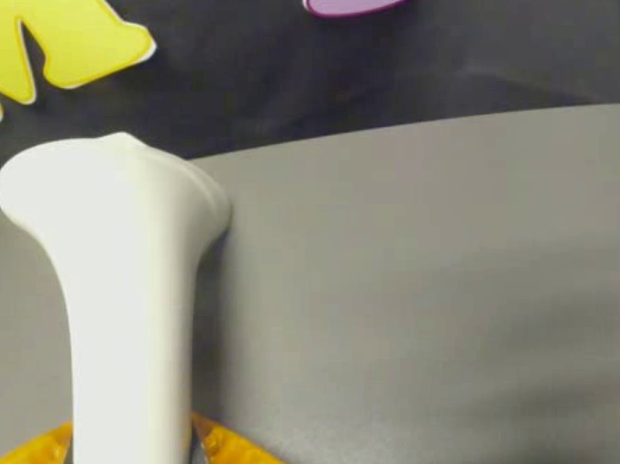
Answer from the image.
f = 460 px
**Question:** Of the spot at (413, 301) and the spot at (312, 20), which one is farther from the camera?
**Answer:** spot at (312, 20)

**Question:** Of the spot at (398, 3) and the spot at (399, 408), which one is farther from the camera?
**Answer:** spot at (398, 3)

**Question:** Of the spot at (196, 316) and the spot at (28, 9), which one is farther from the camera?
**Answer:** spot at (28, 9)

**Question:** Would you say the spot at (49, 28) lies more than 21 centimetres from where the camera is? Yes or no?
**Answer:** Yes.

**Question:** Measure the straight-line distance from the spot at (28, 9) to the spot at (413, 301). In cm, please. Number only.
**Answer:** 49.9

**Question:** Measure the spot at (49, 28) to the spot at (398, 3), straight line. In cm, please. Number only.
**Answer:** 42.4

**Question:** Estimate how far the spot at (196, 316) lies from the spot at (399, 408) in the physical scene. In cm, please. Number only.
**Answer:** 10.5

